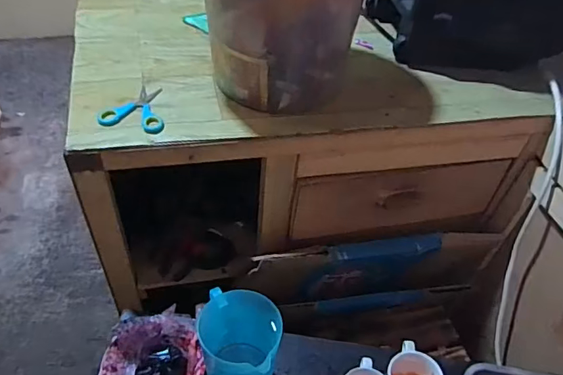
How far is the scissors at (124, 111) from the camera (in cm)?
71.4
